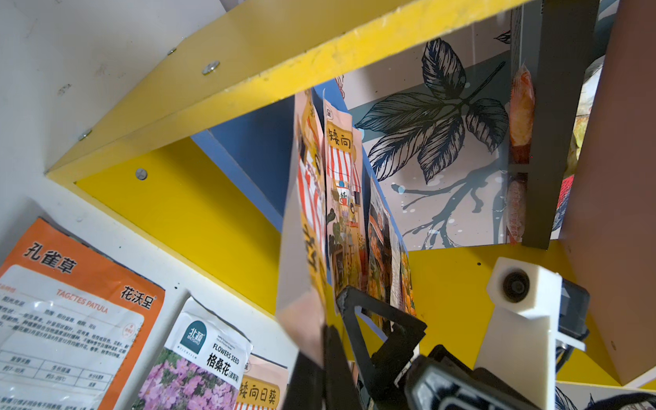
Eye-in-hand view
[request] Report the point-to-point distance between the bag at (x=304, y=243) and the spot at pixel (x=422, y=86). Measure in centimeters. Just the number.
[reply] 47.2
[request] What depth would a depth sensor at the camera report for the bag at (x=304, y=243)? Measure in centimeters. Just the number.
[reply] 8.6
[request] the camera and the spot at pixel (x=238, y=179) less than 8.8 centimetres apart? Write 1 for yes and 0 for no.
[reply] 0
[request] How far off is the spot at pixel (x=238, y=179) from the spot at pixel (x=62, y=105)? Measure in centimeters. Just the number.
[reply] 15.6
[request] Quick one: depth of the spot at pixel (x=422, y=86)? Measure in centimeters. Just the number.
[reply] 46.9
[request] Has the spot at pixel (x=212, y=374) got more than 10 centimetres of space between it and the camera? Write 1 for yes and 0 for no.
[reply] 1
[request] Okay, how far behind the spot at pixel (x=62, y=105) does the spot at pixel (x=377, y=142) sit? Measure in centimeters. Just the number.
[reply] 39.2
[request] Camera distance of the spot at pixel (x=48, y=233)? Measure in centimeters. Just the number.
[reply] 16.7
